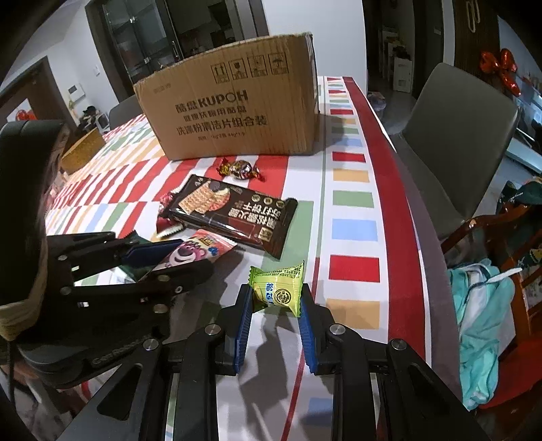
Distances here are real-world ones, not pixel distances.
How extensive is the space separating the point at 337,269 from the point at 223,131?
0.691 feet

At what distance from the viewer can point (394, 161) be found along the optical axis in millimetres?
216

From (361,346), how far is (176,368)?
0.235 ft

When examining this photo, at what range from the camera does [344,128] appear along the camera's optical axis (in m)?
0.278

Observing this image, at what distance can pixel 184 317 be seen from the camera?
0.152m

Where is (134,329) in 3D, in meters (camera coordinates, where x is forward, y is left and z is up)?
(0.068, 0.059, -0.041)

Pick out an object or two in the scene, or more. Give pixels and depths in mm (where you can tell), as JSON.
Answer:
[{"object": "small green candy packet", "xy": [280, 290], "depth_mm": 111}, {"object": "grey chair", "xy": [453, 136]}, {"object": "wicker basket", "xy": [81, 149]}]

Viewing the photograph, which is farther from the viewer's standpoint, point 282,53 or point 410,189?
point 410,189

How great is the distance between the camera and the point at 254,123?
0.722ft

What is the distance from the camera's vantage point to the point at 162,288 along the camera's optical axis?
0.331 feet

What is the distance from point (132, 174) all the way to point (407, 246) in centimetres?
44.0

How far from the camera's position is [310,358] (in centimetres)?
7.1

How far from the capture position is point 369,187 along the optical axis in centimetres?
19.9

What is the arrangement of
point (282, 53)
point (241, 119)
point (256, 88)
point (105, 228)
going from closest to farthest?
point (282, 53)
point (256, 88)
point (241, 119)
point (105, 228)

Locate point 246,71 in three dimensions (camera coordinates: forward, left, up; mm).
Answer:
(163, 29, 164)

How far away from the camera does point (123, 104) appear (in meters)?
0.713

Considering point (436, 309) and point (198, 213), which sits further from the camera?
point (198, 213)

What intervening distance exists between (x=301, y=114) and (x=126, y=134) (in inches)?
27.78
